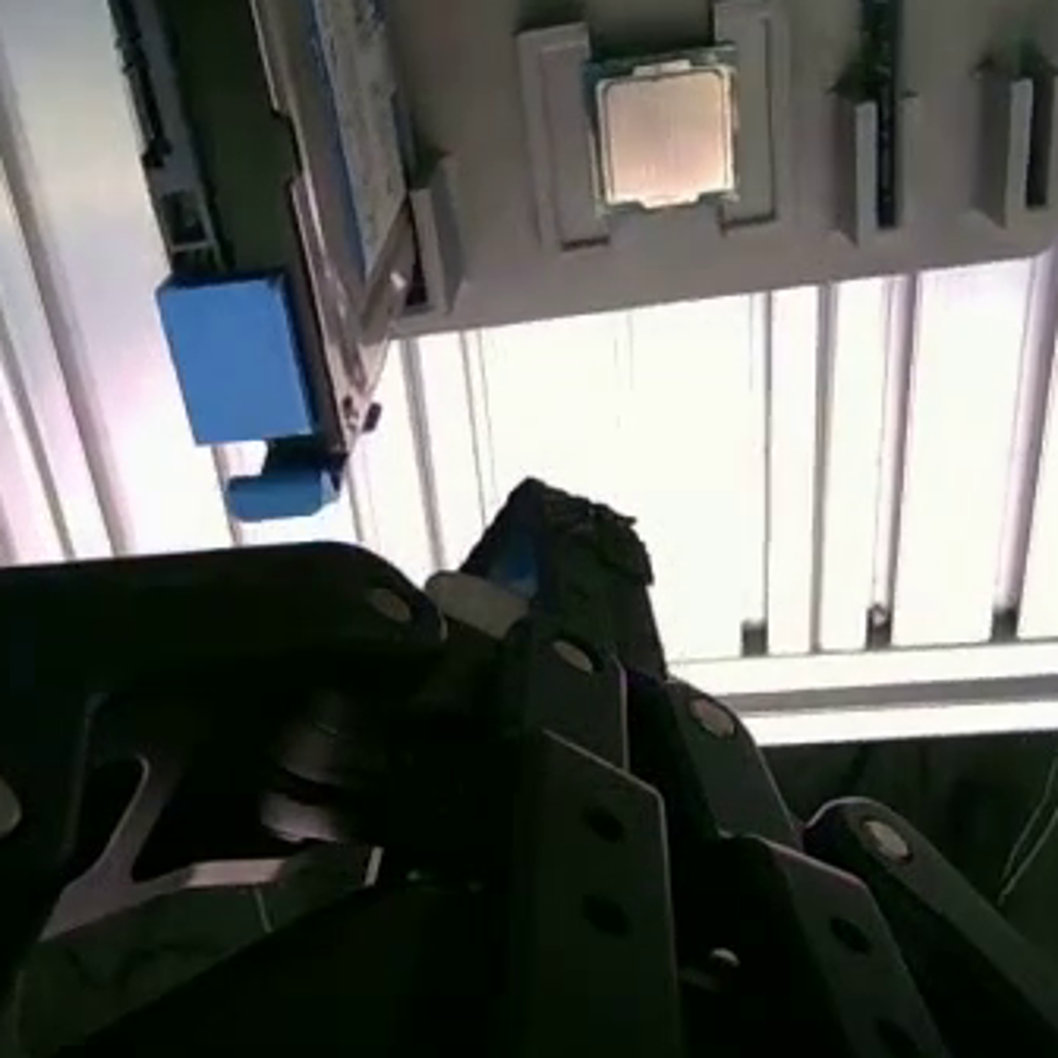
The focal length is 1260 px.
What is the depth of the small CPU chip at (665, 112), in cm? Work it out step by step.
True span ≈ 3.4 cm
Edges: (660, 60), (674, 204)
Span in the image = √((674 - 660)² + (204 - 60)²) = 145 px
Depth = focal length × true span / span in the image = 1260 × 3.4 / 145 = 29.5 cm
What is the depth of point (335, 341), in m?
0.206
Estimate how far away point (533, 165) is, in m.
0.318
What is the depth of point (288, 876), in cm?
10.3
